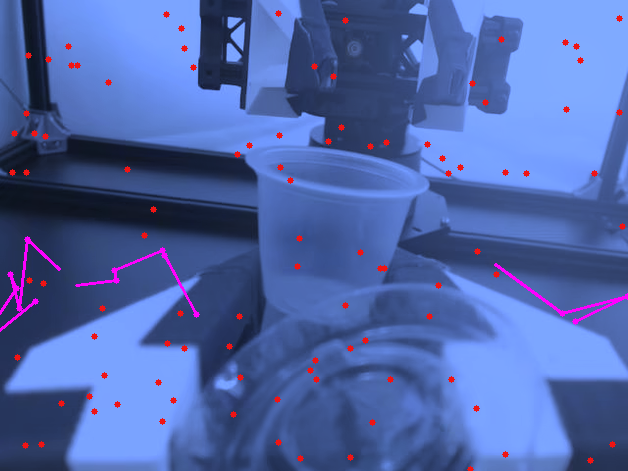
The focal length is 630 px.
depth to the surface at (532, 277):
60.4 cm
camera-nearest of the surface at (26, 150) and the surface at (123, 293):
the surface at (123, 293)
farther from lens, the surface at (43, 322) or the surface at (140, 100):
the surface at (140, 100)
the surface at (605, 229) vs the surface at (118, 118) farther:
the surface at (118, 118)
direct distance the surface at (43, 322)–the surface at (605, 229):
60.9 cm
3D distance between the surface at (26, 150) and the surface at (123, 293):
38.2 cm
